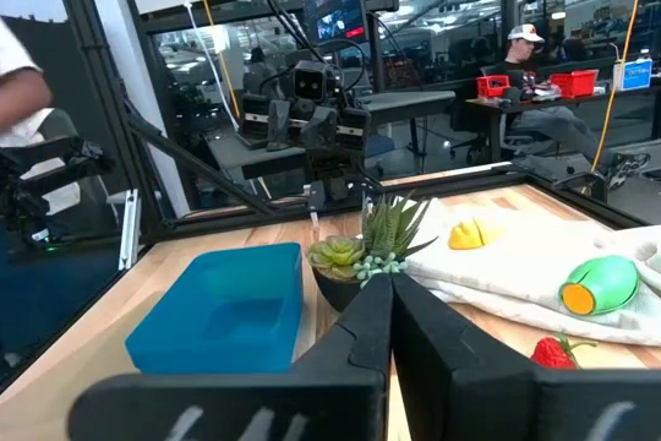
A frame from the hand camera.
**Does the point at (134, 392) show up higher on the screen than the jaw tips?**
no

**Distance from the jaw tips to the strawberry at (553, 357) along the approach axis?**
154 millimeters

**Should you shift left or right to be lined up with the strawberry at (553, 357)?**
right

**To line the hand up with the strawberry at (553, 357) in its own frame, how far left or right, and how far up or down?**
right by 141 millimeters, then down by 149 millimeters

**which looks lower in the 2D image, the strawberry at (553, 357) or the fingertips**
the strawberry at (553, 357)

